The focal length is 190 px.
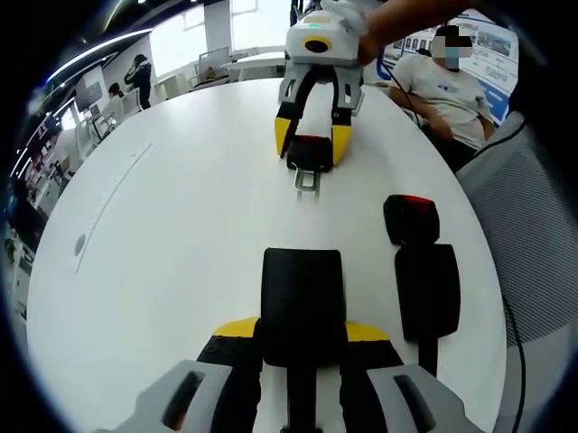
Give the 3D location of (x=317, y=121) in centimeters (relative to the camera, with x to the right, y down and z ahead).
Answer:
(3.3, -18.9, 28.7)

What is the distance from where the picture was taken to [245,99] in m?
0.373

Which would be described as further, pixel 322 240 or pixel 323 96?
pixel 323 96

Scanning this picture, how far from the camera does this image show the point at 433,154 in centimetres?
25.6

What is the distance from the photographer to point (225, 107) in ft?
1.139

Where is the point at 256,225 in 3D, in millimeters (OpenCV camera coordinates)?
(-36, -5, 166)

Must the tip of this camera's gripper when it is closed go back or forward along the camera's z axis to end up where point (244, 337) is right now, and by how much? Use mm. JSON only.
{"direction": "back", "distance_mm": 35}

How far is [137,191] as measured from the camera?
19.8 centimetres

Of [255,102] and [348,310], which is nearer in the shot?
[348,310]

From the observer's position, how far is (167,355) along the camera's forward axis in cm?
9.9

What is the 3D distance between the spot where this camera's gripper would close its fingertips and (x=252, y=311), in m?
0.038

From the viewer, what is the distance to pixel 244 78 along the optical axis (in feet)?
4.877

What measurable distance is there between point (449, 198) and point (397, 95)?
82.0 centimetres

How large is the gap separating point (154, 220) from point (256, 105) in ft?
1.038

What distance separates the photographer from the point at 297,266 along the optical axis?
10.9cm

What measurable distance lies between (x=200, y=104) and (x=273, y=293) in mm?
548

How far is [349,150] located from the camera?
23.7 centimetres

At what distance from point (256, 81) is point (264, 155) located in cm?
52.2

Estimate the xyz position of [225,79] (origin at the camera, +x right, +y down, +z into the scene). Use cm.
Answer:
(-85.5, -178.9, 159.5)

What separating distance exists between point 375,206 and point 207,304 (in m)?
0.177

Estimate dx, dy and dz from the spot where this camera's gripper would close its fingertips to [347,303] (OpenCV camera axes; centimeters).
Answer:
(3.3, -0.6, 1.4)

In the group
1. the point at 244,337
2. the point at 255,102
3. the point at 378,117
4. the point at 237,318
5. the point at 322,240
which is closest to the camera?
the point at 244,337

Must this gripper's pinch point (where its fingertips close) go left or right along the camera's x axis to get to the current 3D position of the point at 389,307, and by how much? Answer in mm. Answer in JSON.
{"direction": "right", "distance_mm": 67}

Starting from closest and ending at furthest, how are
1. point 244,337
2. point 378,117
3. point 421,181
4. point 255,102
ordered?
1. point 244,337
2. point 421,181
3. point 378,117
4. point 255,102

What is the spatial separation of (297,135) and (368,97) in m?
0.374

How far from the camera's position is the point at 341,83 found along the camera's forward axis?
0.558ft

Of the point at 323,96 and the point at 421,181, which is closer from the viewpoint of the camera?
the point at 421,181
